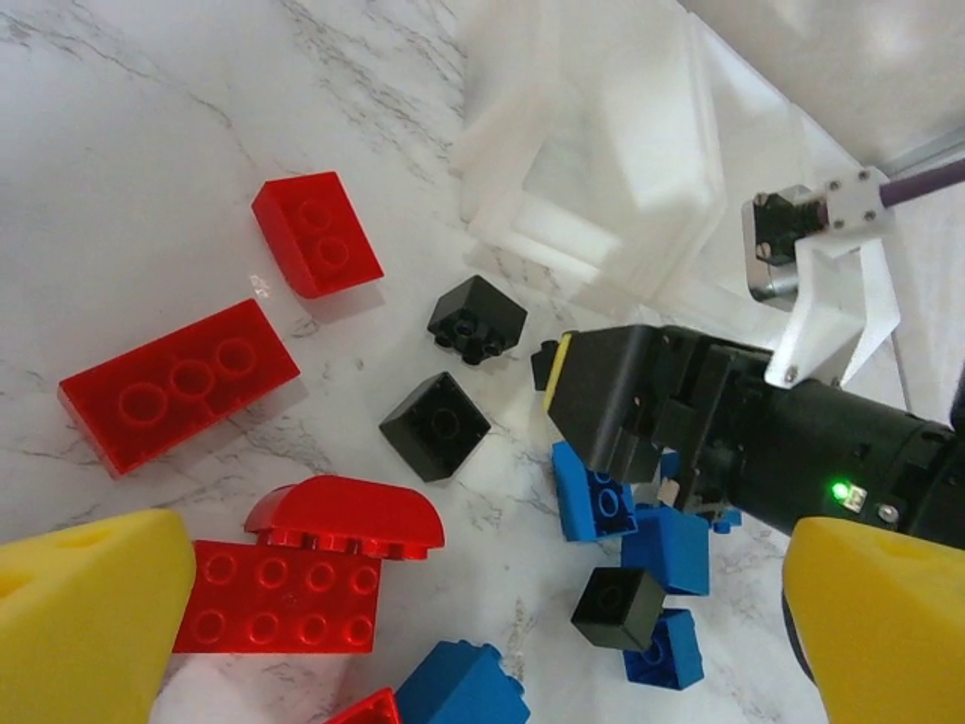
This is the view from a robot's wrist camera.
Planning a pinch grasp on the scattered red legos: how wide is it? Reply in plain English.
About 3.1 centimetres.
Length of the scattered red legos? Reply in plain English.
I'd say 6.4 centimetres.
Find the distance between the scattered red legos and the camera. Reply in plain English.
Its depth is about 18.4 centimetres.
